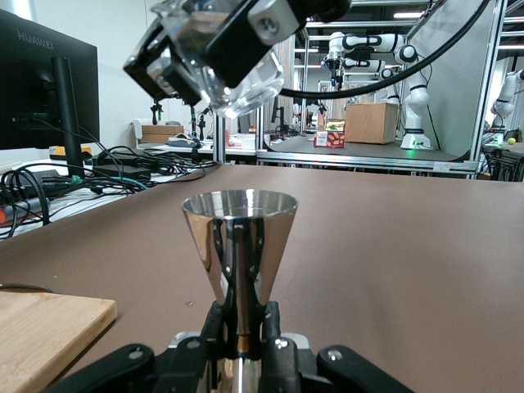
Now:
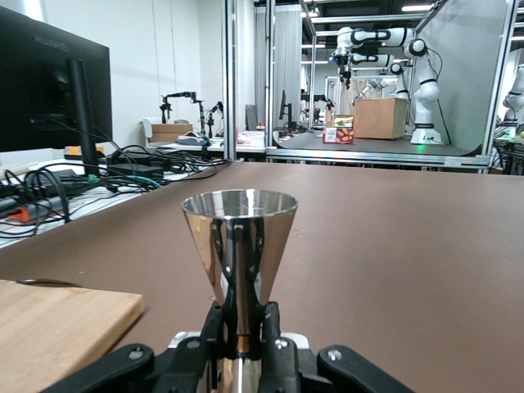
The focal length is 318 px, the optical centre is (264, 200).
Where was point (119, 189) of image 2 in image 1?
[103, 190]
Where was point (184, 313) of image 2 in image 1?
[159, 319]
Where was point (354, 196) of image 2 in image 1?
[341, 200]
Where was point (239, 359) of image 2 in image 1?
moved
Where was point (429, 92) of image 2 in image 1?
[419, 98]
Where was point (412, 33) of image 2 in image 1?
[403, 40]
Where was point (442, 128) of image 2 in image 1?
[432, 134]
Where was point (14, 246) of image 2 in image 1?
out of view
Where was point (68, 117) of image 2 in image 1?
[52, 116]
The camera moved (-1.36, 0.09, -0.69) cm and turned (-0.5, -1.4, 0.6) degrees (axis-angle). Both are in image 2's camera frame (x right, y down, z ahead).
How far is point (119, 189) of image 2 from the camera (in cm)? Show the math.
Match in image 1: (103, 190)
Lens distortion: small
With the camera's turn undone = (103, 190) rotated by (0.5, 1.4, -0.6) degrees = (112, 189)
Parallax in x = 112 - 119 = -7 px, too small to triangulate
Estimated depth ~ 84.4 cm
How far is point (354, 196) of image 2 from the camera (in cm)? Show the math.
Match in image 1: (341, 200)
Lens distortion: small
With the camera's turn undone = (341, 200) rotated by (0.5, 1.4, -0.6) degrees = (349, 196)
Parallax in x = 349 - 354 = -5 px, too small to triangulate
Estimated depth ~ 78.9 cm
